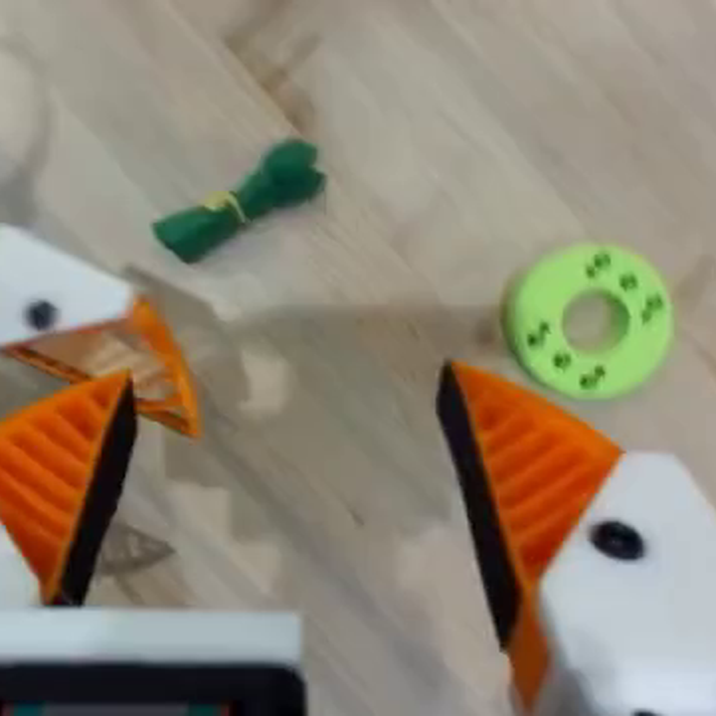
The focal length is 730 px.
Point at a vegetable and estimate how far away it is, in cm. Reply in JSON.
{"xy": [241, 201], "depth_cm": 40.3}
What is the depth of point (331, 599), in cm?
43.3
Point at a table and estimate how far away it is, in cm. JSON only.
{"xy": [458, 100], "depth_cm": 42.3}
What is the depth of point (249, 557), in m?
0.433
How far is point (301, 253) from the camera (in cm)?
42.6
